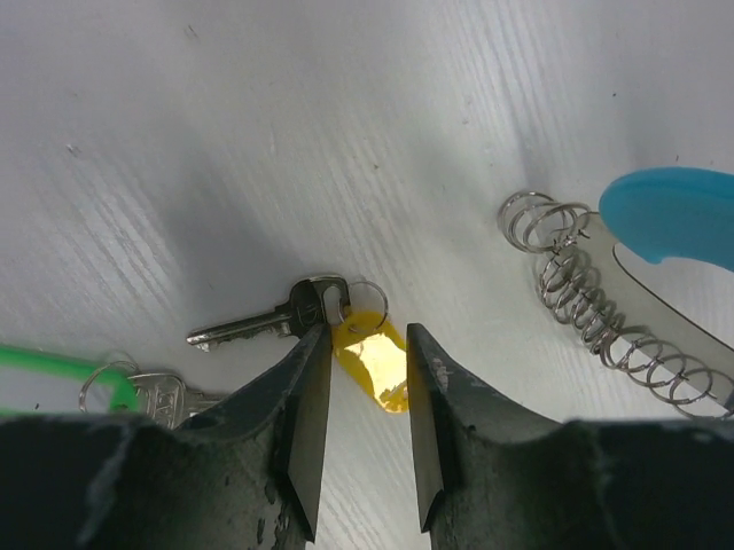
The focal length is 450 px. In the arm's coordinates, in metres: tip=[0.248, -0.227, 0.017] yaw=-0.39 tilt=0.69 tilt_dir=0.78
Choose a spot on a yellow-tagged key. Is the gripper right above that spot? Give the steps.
Yellow-tagged key: pixel (373, 361)
Spot straight below the gripper: (364, 328)
Offset right in the picture ≈ 0.003 m
Offset up in the picture ≈ -0.013 m
Picture right, in the arm's axes = (cos(yaw), sin(yaw)) = (cos(-0.39), sin(-0.39)) = (0.925, -0.380)
Picture up, in the arm's axes = (-sin(yaw), cos(yaw)) = (0.380, 0.925)
Move = offset right × picture right + offset up × picture up = 0.003 × (0.925, -0.380) + (-0.013) × (0.380, 0.925) = (-0.002, -0.013) m
Target = tip + move = (0.248, -0.227) + (-0.002, -0.013) = (0.246, -0.240) m
Distance to move = √((-0.002)² + (-0.013)²) = 0.013 m
Lined up (within 0.02 m)? 0.013 < 0.02, so yes
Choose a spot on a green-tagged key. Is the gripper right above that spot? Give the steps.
Green-tagged key: pixel (155, 394)
Spot straight below the gripper: (364, 328)
Offset right in the picture ≈ -0.067 m
Offset up in the picture ≈ -0.014 m
Picture right, in the arm's axes = (cos(yaw), sin(yaw)) = (cos(-0.39), sin(-0.39)) = (0.925, -0.380)
Picture up, in the arm's axes = (-sin(yaw), cos(yaw)) = (0.380, 0.925)
Move = offset right × picture right + offset up × picture up = -0.067 × (0.925, -0.380) + (-0.014) × (0.380, 0.925) = (-0.067, 0.013) m
Target = tip + move = (0.248, -0.227) + (-0.067, 0.013) = (0.181, -0.214) m
Distance to move = √((-0.067)² + 0.013²) = 0.068 m
Lined up (within 0.02 m)? 0.068 ≥ 0.02, so no
